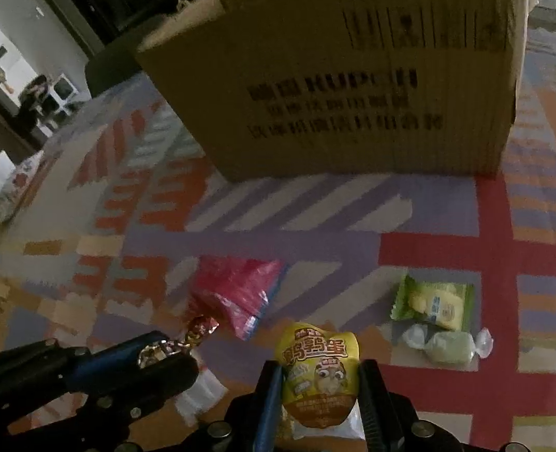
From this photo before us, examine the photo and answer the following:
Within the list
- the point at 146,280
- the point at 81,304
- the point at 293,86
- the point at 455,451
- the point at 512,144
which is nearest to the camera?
the point at 455,451

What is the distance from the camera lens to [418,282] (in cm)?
17.0

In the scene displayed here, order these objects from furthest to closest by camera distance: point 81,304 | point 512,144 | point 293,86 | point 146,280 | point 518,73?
point 81,304 > point 146,280 > point 512,144 > point 293,86 > point 518,73

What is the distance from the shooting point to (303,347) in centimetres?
11.4

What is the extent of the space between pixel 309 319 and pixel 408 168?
0.431 ft

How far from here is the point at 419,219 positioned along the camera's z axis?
0.204 metres

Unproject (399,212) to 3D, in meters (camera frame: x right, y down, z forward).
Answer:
(0.084, -0.011, 0.213)

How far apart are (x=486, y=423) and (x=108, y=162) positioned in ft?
1.814

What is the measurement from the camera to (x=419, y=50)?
138 mm

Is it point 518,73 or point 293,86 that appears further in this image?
point 293,86

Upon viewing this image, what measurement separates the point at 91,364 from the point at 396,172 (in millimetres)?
233

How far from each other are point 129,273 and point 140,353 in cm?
17.3

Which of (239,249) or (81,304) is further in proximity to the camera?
(81,304)

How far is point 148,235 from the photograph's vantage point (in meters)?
0.304

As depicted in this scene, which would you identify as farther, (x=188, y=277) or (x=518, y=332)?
(x=188, y=277)

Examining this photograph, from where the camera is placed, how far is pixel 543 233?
16.2 centimetres

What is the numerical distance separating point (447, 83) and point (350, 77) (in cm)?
5.5

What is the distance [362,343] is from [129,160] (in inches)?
15.63

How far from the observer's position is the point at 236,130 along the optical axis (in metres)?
0.230

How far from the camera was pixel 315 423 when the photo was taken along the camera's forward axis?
101 mm

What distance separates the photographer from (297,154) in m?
0.242

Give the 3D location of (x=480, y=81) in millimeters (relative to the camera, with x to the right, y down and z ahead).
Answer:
(106, -87, 139)

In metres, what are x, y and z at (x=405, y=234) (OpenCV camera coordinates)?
(0.084, 0.004, 0.202)
